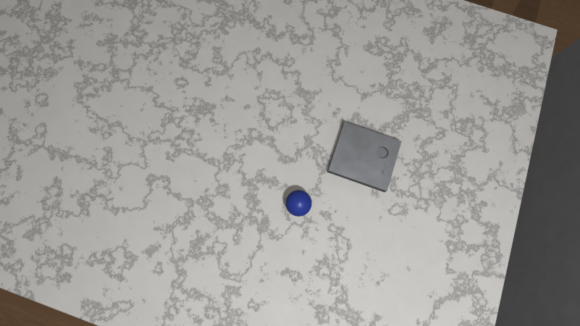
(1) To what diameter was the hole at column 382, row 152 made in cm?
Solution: 3.2 cm.
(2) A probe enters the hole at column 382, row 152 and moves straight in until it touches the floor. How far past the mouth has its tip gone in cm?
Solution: 0.9 cm.
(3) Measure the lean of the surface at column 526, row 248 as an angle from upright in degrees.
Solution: 0°.
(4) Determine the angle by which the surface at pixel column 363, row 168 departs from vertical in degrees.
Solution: 90°.
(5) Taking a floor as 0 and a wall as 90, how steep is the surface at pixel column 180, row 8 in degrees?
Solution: 0°.
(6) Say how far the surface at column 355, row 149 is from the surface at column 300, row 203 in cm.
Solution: 21.5 cm.
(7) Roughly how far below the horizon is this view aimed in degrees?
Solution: 78°.
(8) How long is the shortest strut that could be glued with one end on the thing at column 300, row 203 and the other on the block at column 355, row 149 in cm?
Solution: 8.5 cm.
